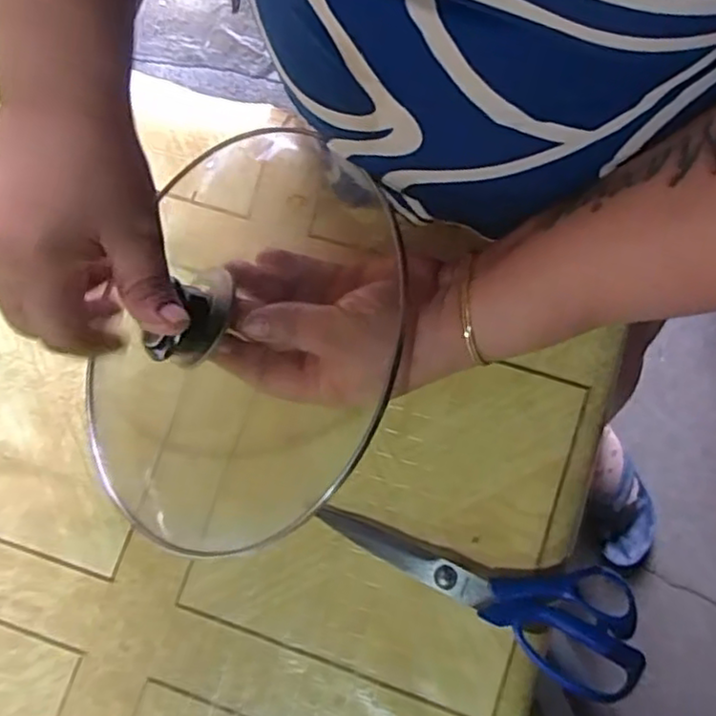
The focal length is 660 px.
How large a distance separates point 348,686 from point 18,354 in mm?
313

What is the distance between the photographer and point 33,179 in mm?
317

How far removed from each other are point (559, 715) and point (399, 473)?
16.9 cm

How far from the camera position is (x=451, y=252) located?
0.426m

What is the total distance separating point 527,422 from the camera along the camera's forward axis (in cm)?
42.2

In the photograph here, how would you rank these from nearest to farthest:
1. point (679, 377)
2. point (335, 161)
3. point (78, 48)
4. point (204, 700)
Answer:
point (78, 48)
point (335, 161)
point (204, 700)
point (679, 377)

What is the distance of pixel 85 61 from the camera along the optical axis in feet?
1.037

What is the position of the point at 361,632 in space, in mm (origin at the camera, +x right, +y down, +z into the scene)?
(6, 165, 435)

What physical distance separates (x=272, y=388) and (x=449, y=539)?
5.84 inches

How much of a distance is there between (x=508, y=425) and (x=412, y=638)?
14.0 cm

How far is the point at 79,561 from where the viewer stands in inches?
19.06

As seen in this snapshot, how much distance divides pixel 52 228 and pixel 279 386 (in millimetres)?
140

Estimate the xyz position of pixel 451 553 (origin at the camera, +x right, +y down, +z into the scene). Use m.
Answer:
(0.061, 0.118, 0.425)

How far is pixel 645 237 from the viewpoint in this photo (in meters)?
0.282

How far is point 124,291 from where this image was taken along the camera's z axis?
0.324 m

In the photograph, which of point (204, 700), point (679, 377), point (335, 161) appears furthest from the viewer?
point (679, 377)

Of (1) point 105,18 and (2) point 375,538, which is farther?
(2) point 375,538

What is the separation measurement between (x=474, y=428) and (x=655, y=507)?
0.760 meters

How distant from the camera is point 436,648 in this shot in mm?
423

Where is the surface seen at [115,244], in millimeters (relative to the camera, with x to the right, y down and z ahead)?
(-112, -56, 323)

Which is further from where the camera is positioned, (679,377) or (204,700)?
(679,377)

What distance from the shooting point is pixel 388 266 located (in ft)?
1.271

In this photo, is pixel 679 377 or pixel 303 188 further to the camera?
pixel 679 377
